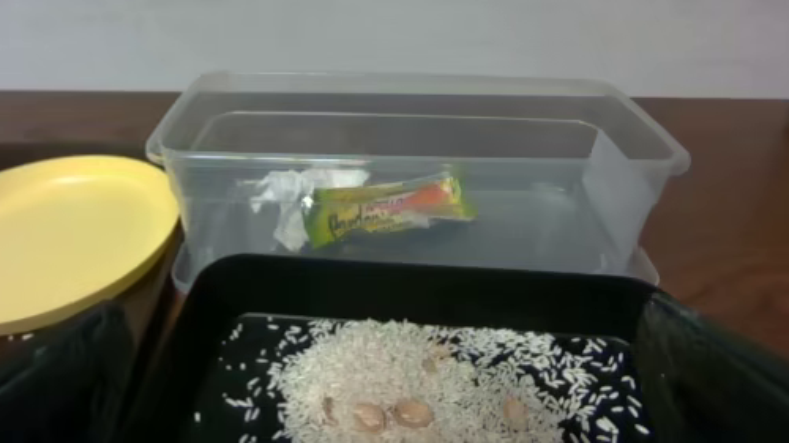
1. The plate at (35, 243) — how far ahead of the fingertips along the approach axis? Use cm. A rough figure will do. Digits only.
23
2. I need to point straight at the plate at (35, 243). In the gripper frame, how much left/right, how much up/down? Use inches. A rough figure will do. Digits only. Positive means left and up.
[10, -5]
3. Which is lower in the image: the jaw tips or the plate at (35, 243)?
the jaw tips
